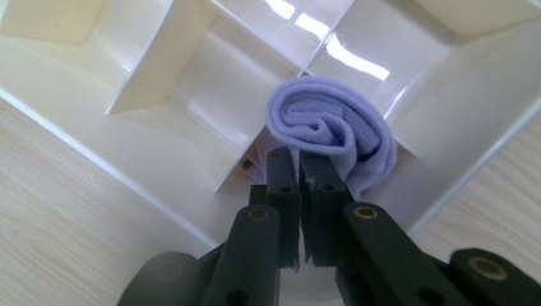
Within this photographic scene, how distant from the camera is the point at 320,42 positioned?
0.144 metres

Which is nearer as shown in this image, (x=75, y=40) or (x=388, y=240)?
(x=388, y=240)

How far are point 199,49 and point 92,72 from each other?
56 millimetres

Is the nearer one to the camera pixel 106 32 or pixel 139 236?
pixel 106 32

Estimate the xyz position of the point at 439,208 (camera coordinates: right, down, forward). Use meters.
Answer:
(0.052, 0.017, 0.084)

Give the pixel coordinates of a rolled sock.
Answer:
(332, 131)

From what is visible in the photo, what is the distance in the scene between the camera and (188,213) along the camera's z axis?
9.8cm

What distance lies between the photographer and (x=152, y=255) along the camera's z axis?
190 mm

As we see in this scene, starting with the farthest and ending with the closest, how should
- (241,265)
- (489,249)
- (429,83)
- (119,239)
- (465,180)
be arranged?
1. (119,239)
2. (489,249)
3. (429,83)
4. (465,180)
5. (241,265)

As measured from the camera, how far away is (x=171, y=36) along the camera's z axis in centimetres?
12.0

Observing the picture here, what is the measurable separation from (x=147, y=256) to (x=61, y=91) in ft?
0.413

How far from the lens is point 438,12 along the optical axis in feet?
0.424

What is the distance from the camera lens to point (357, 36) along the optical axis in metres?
0.145

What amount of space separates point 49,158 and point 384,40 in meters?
0.218

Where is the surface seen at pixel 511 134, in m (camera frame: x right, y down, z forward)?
(0.068, -0.005, 0.078)

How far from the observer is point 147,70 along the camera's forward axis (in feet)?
0.399

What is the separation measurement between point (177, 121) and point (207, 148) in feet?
0.076

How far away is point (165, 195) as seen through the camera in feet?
0.321
